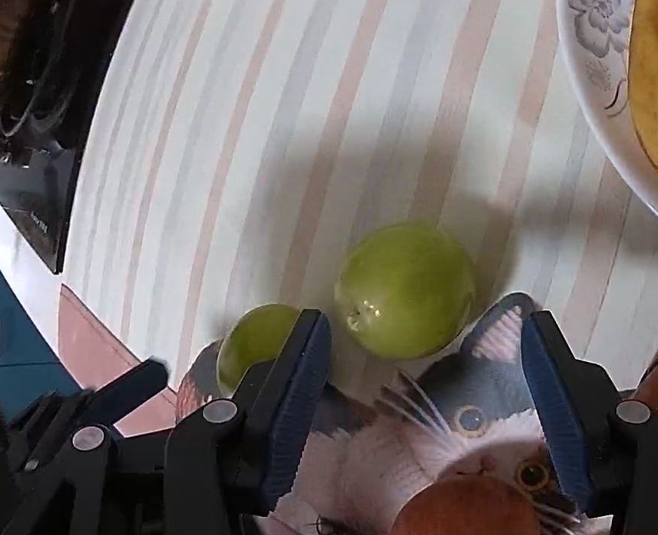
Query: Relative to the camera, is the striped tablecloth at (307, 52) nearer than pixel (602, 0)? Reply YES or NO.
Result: NO
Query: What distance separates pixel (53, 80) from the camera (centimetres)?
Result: 41.8
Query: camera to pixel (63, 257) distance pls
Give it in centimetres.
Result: 44.3
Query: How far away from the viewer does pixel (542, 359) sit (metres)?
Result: 0.095
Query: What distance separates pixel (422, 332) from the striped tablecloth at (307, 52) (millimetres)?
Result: 181
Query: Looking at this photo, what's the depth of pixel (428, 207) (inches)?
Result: 8.4
